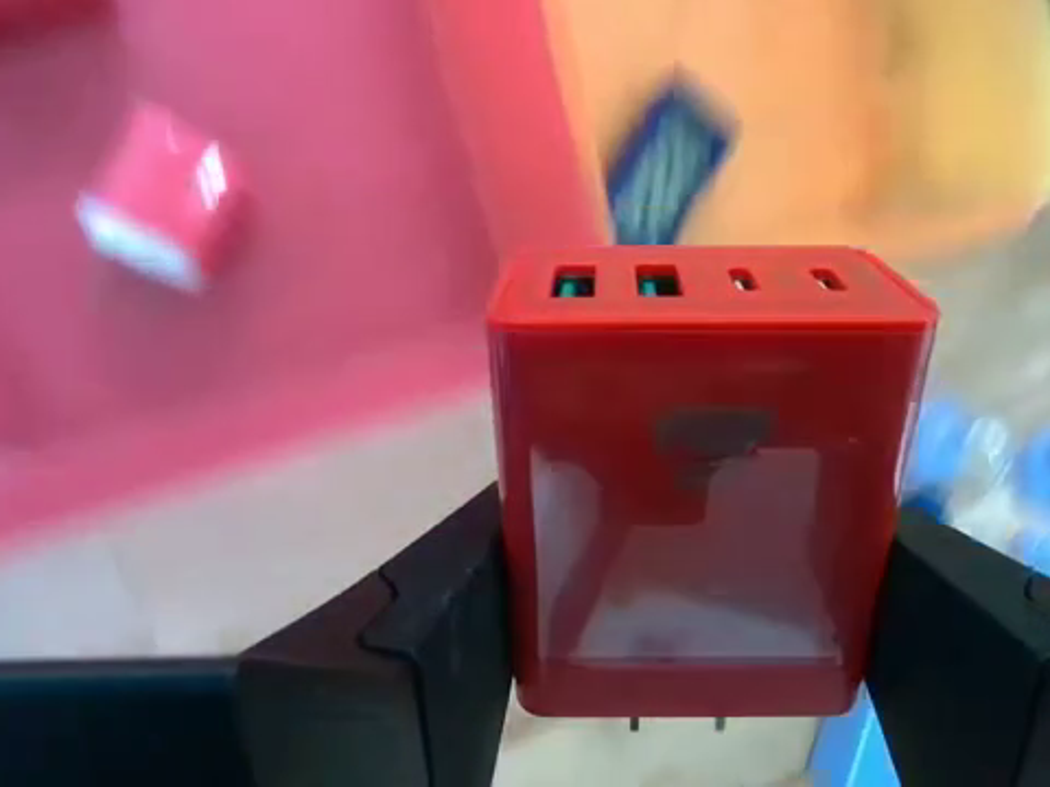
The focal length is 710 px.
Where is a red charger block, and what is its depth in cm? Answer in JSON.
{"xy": [712, 473], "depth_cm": 7.7}
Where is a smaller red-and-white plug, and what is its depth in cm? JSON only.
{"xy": [162, 195], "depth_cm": 19.5}
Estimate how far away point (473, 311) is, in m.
0.253
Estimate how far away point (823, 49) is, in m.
0.297
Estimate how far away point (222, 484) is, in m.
0.229
